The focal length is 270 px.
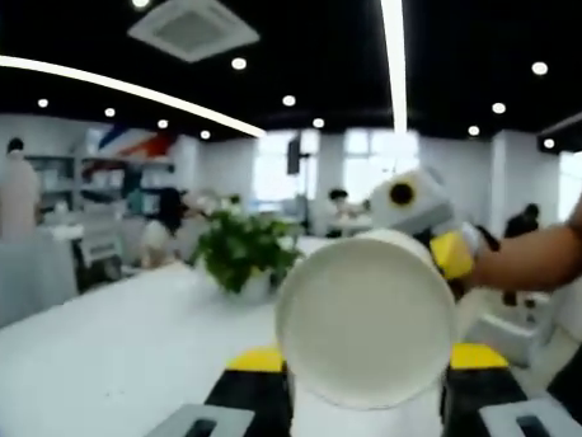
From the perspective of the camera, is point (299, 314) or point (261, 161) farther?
point (261, 161)

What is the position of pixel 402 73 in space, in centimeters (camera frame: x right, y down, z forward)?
(115.5, -167.3, 255.1)

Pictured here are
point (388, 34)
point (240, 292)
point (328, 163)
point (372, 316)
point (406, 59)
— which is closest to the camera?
point (372, 316)

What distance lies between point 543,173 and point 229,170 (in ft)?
22.28

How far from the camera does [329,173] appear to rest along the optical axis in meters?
5.73

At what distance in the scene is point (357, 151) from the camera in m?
5.54

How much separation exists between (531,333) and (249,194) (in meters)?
5.99

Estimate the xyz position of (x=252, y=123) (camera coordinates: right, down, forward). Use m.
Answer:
(-0.934, -2.084, 5.766)

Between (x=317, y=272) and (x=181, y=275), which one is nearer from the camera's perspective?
(x=317, y=272)

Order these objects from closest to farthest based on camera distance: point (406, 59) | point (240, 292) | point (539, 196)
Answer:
point (240, 292), point (406, 59), point (539, 196)

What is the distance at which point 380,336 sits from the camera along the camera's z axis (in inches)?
2.99

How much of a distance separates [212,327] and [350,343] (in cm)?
73.1

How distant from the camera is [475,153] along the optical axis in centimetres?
454.0

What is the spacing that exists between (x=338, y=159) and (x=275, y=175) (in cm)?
146.9

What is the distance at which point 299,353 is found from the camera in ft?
0.28

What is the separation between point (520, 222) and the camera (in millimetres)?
2020

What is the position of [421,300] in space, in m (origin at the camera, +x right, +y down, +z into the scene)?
(0.040, 0.026, 0.074)

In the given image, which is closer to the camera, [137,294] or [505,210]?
[137,294]

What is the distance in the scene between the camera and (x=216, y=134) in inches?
260.18

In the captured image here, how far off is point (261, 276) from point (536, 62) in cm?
350.3

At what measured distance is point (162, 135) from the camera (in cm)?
546.9

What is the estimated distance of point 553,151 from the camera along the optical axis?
10.141 feet

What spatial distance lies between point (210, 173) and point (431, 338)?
7.00 meters
